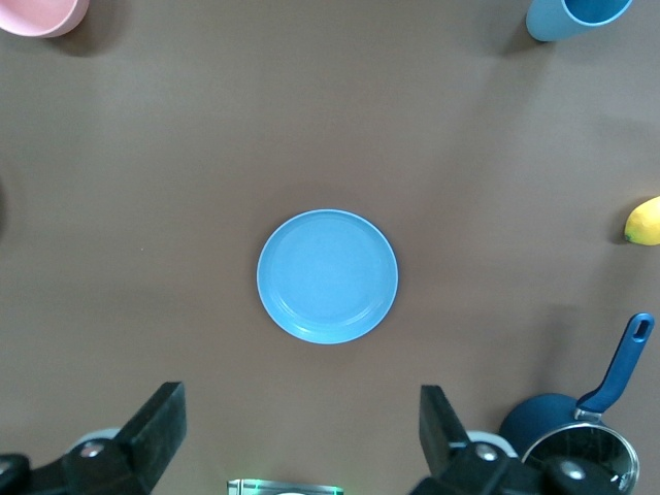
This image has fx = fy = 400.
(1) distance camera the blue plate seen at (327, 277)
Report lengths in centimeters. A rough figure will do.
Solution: I'd say 58 centimeters.
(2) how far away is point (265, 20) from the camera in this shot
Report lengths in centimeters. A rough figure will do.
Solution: Maybe 51 centimeters.
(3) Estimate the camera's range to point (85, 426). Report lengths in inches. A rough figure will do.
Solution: Close to 26 inches.
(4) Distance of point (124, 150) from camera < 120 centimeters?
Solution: Yes.
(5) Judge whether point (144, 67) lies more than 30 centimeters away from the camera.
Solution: Yes.
